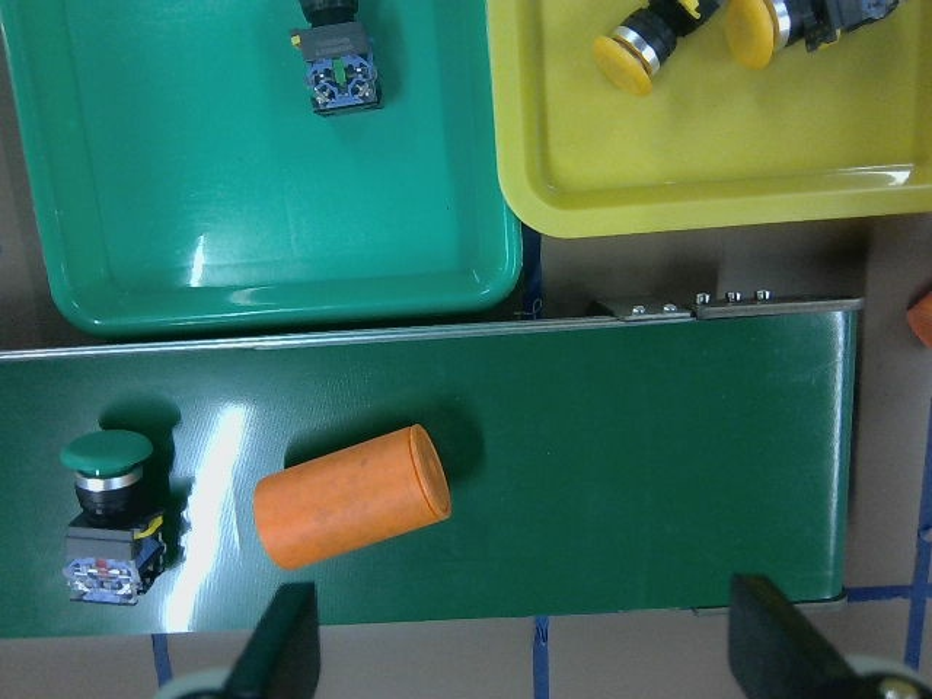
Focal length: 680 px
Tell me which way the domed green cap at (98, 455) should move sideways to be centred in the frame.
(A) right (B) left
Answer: (A)
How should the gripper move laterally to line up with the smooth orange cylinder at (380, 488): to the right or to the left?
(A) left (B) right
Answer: (A)
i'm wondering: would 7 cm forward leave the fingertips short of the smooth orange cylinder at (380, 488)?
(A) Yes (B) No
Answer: (A)
